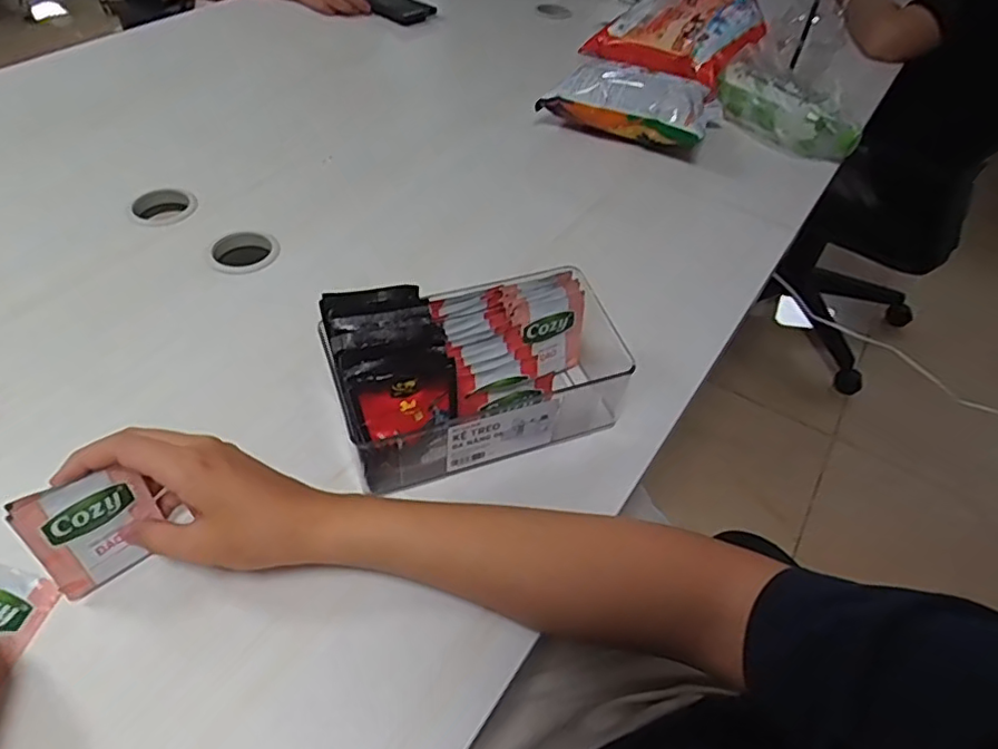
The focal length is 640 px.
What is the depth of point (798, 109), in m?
0.756
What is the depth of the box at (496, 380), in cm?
48.8
